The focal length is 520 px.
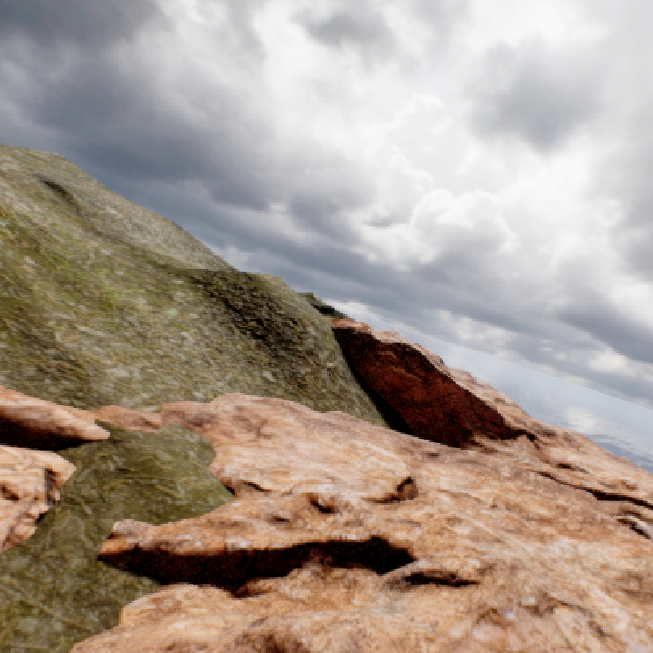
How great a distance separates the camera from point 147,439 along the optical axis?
90.6 feet

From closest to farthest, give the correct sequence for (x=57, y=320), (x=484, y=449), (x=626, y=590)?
(x=626, y=590) → (x=57, y=320) → (x=484, y=449)

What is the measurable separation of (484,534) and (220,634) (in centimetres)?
1443

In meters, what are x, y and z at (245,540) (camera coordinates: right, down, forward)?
(-3.38, 9.26, 21.92)

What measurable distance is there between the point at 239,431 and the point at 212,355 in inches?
440

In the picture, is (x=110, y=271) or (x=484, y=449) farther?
(x=484, y=449)

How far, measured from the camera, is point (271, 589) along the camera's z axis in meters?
20.7

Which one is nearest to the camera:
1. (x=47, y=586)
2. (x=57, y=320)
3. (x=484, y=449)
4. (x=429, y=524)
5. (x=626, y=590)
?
(x=47, y=586)

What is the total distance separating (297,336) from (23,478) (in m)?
33.2

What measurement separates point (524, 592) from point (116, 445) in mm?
20392

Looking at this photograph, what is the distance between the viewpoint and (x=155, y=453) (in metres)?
26.7

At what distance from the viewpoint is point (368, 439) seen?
3918 cm

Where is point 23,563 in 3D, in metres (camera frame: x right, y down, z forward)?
(-10.87, 8.65, 19.08)

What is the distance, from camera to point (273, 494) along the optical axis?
89.0 ft

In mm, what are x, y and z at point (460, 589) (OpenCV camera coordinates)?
(5664, 11119, 20744)

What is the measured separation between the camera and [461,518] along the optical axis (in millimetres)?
26413

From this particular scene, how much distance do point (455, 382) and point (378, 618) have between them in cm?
4223

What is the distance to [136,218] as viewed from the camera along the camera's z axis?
258 ft

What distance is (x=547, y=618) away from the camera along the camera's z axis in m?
21.1

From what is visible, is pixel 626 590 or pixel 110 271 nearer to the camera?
pixel 626 590

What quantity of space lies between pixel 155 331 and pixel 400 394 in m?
27.8

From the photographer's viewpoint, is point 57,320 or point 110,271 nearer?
point 57,320

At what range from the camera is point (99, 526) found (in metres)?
21.6
